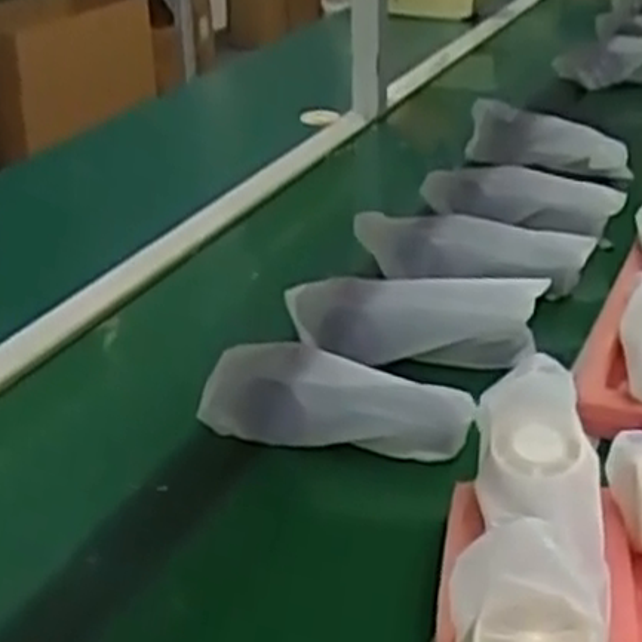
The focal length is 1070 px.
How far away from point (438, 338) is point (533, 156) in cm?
42.9

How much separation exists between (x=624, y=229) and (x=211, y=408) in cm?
49.5

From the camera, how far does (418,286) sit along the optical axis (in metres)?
0.818

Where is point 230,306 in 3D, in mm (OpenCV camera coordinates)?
(-81, -13, 965)

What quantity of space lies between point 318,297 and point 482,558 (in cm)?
36.6

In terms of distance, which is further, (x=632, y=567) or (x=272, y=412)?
(x=272, y=412)

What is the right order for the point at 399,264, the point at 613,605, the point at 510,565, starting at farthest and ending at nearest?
the point at 399,264
the point at 613,605
the point at 510,565

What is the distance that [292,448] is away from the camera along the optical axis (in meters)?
0.740

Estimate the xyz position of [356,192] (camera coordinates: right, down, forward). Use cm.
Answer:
(3.9, -13.9, 118.3)

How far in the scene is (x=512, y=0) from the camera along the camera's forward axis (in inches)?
71.27

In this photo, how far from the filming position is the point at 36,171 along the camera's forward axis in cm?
115.0

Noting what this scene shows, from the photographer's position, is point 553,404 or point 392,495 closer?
point 553,404

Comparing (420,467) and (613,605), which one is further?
(420,467)

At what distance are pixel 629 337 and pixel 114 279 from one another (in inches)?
16.60

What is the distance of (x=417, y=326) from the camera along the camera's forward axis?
81.5cm

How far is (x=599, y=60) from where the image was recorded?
148.7 cm

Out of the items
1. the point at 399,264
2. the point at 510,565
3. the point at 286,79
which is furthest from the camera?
the point at 286,79

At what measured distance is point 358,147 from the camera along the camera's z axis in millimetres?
1275

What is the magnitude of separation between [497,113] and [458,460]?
21.65 inches

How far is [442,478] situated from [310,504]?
0.092 m

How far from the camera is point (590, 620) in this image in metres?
0.463

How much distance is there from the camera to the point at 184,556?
2.194 feet

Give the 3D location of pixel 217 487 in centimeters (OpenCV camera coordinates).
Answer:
(-7.0, 11.3, 72.3)
